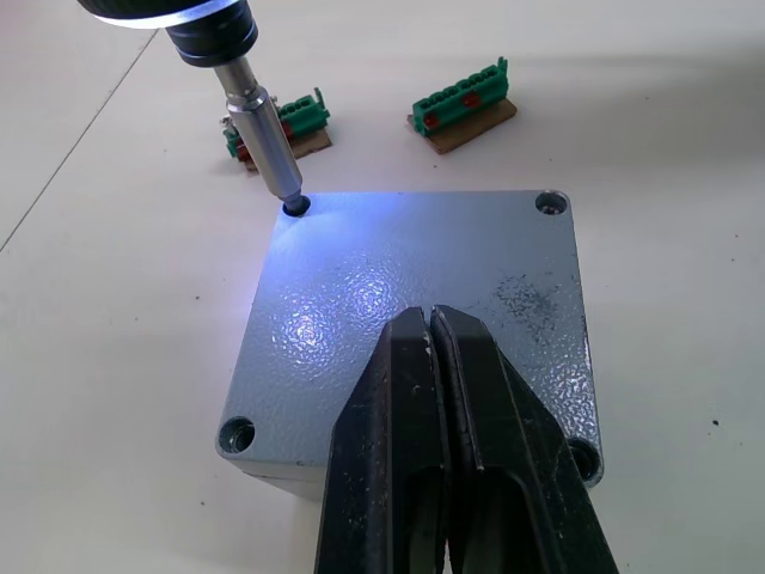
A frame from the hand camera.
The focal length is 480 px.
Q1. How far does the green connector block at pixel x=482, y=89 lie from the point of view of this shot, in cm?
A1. Roughly 21.1 cm.

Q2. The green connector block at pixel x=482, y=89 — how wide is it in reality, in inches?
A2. Roughly 0.6 in.

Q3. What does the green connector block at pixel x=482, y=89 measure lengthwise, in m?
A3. Roughly 0.048 m.

